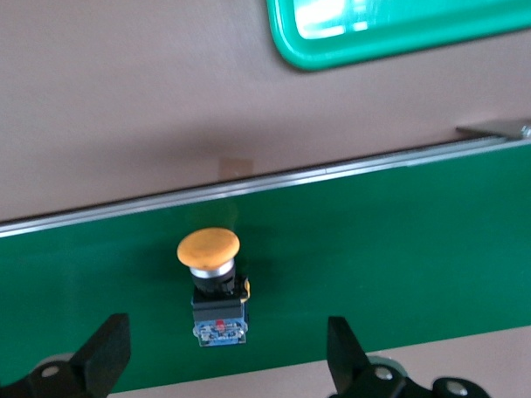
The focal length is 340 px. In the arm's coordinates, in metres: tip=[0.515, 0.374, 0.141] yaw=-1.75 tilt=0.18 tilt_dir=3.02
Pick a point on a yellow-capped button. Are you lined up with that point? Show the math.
Yellow-capped button: at (208, 248)
Where the gripper would land: (234, 272)
Offset right in the picture: about -0.015 m
Offset up in the picture: about 0.017 m
Picture right, in the arm's axes = (cos(yaw), sin(yaw)) = (cos(-1.75), sin(-1.75)) = (-0.178, -0.984)
Picture up, in the arm's axes = (-sin(yaw), cos(yaw)) = (0.984, -0.178)
Move = offset right * picture right + offset up * picture up = -0.015 * (-0.178, -0.984) + 0.017 * (0.984, -0.178) = (0.019, 0.012) m
Target = tip + move = (0.515, 0.374) + (0.019, 0.012) = (0.534, 0.386) m
Distance to move = sqrt(0.019^2 + 0.012^2) = 0.022 m
Lined up (within 0.02 m)? 0.022 >= 0.02, so no
